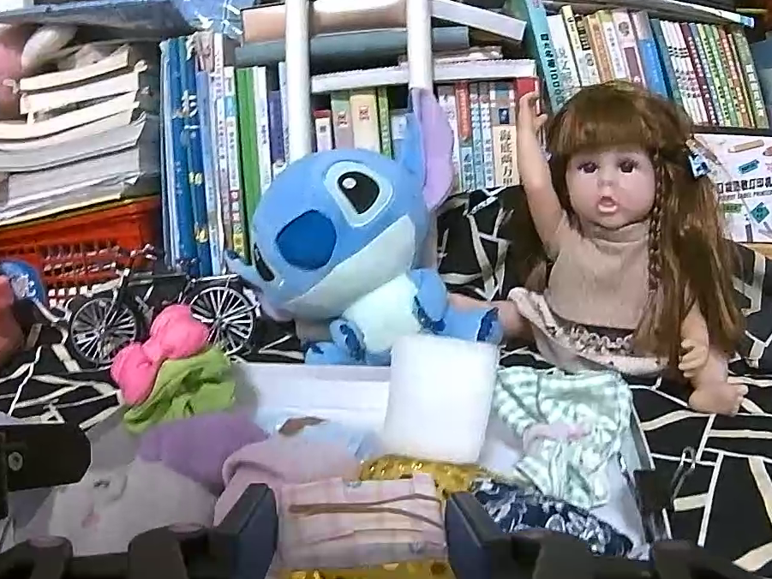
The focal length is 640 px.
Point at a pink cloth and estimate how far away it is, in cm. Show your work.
Pixel: (175, 332)
Edge pixels: (117, 385), (194, 318)
Span in pixels = √((194 − 117)² + (385 − 318)²) = 102 px
True span ≈ 6.2 cm
Distance = focal length × true span ÷ span in pixels = 640 × 6.2 ÷ 102 = 38.9 cm
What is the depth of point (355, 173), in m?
0.463
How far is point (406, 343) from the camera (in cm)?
29.1
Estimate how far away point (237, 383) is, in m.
0.449
